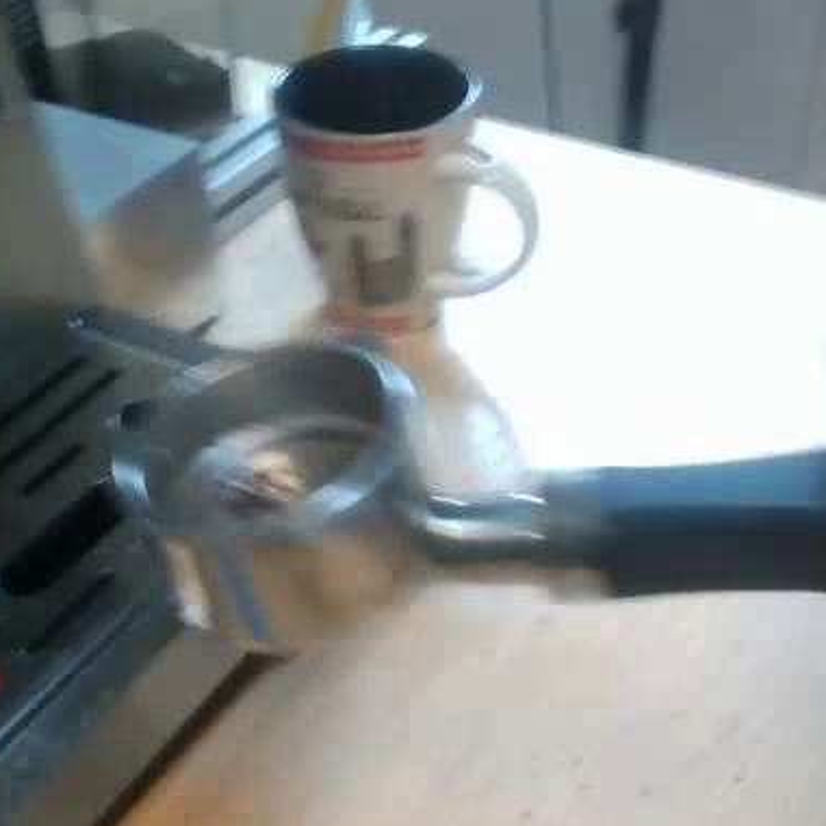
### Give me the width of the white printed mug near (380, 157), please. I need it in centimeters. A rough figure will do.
It's about 8cm across.

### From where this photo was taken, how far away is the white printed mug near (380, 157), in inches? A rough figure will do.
It's roughly 19in from the lens.

